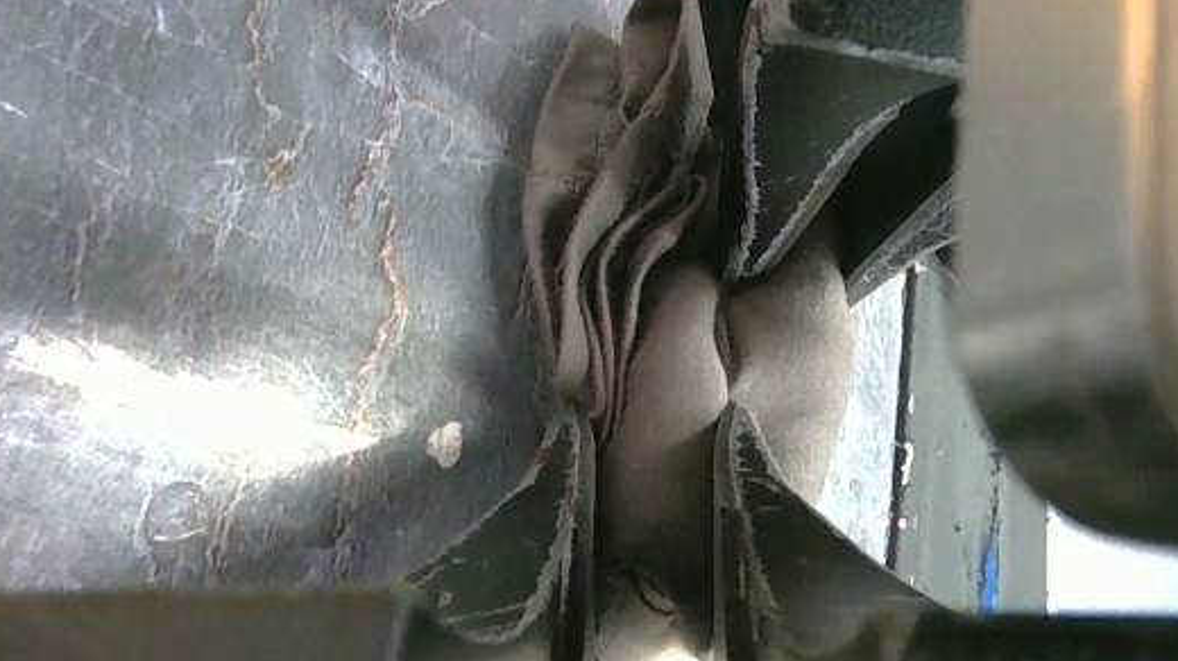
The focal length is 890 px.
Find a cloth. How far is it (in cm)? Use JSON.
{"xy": [653, 345], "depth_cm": 14.0}
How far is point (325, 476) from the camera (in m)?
0.125
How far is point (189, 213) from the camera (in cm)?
11.5
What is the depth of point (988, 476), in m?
0.303
